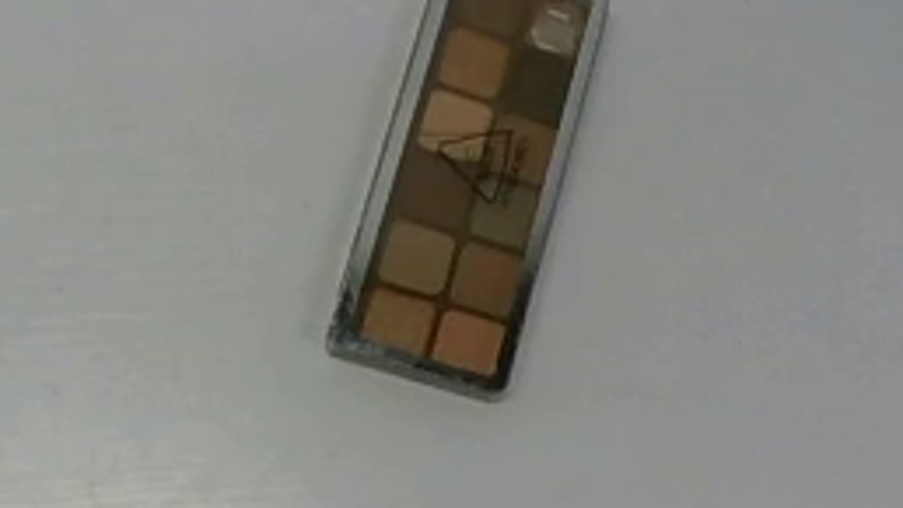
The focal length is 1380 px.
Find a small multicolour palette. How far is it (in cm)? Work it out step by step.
Position in the image: (446, 254)
Endpoints: (387, 147), (555, 193)
Apparent span = sqrt((555 - 387)^2 + (193 - 147)^2) = 174 px
True span: about 5.0 cm
Depth = focal length * true span / apparent span = 1380 * 5.0 / 174 = 39.7 cm
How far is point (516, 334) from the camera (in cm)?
39.1
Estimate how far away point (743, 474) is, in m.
0.406
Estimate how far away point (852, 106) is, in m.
0.434
